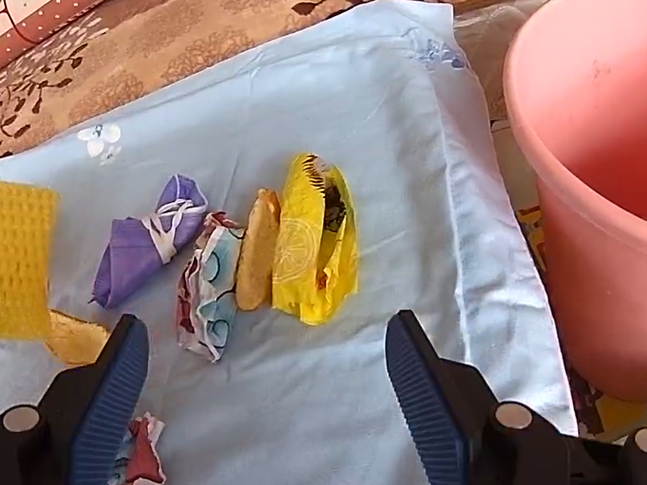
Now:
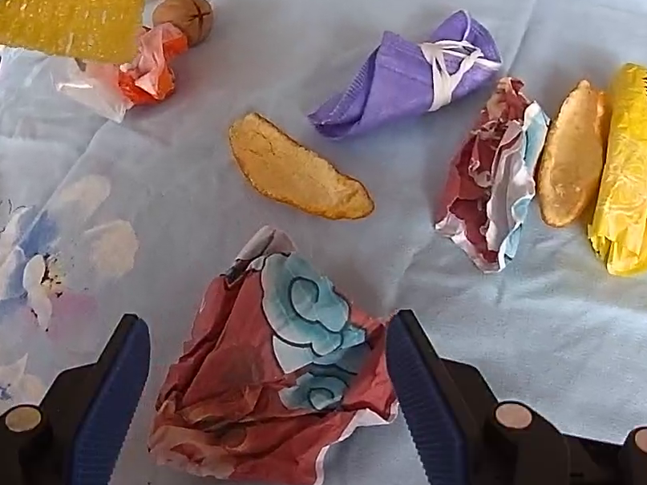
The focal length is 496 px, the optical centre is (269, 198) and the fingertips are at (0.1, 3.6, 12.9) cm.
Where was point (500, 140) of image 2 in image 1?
[195, 267]
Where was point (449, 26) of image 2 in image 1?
[166, 192]
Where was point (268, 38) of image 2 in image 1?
[65, 246]
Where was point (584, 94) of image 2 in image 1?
[262, 199]
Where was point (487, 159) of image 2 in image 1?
[189, 284]
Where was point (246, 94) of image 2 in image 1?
[54, 296]
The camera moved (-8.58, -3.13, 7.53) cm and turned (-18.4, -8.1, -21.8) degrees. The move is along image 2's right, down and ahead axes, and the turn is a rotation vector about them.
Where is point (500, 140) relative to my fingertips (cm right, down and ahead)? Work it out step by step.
Match in image 1: (195, 267)
Lens distortion: too large to triangulate
Depth ≈ 17.0 cm
Right of the camera ≈ 8.6 cm
Down from the camera ≈ -2.2 cm
Offset = (right, down, depth) - fingertips = (8.6, -2.2, 17.0) - (0.1, 3.6, 12.9) = (8.5, -5.8, 4.1) cm
Between the fingers? no
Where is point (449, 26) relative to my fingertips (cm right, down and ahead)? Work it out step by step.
Match in image 1: (166, 192)
Lens distortion: too large to triangulate
Depth ≈ 21.8 cm
Right of the camera ≈ 8.7 cm
Down from the camera ≈ -8.3 cm
Offset = (right, down, depth) - fingertips = (8.7, -8.3, 21.8) - (0.1, 3.6, 12.9) = (8.6, -11.9, 8.9) cm
Between the fingers? no
